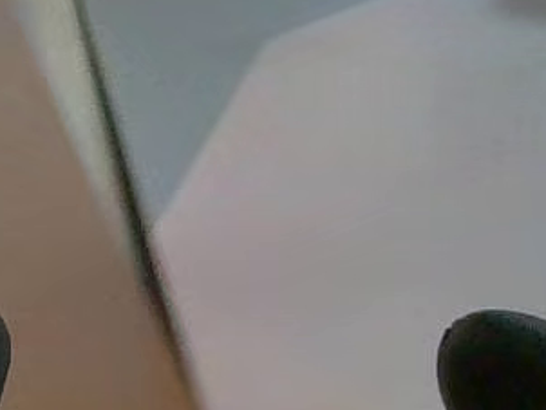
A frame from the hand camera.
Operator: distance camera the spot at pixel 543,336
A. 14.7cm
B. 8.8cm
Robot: B
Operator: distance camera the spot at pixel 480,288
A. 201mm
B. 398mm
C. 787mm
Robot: A
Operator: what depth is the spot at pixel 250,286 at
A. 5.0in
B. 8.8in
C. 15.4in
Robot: B
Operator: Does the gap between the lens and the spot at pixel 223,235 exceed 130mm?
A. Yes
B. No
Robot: A
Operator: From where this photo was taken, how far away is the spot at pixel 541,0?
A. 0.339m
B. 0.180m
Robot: A
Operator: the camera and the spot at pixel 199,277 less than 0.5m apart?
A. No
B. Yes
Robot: B
